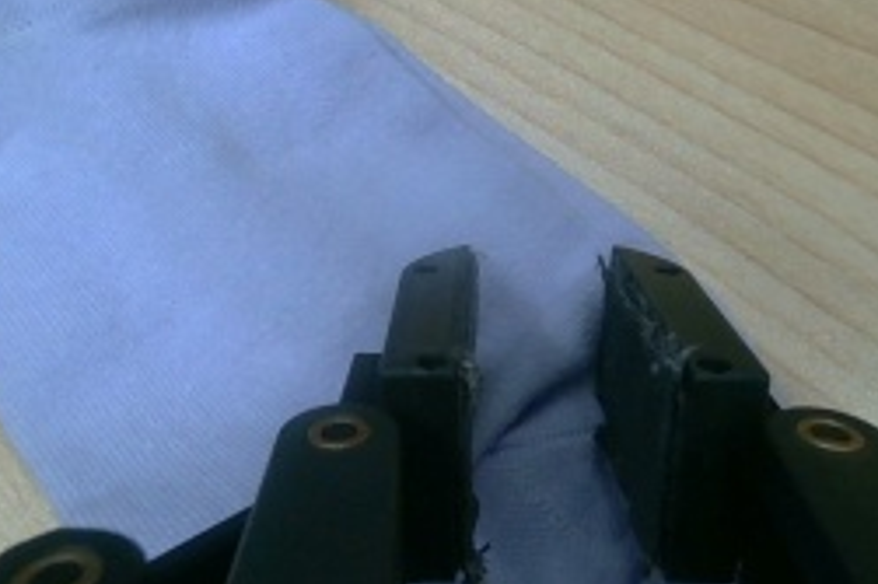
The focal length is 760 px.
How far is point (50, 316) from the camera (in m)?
0.101
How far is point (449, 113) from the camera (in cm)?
11.9
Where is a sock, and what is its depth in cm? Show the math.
Position in the image: (64, 103)
Edge pixels: (44, 480), (432, 77)
Span in the image = √((432 - 44)² + (480 - 77)²) = 559 px
Physical span ≈ 8.1 cm
Distance from the camera = focal length × physical span / span in the image = 760 × 8.1 / 559 = 11.0 cm
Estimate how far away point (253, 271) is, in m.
0.103
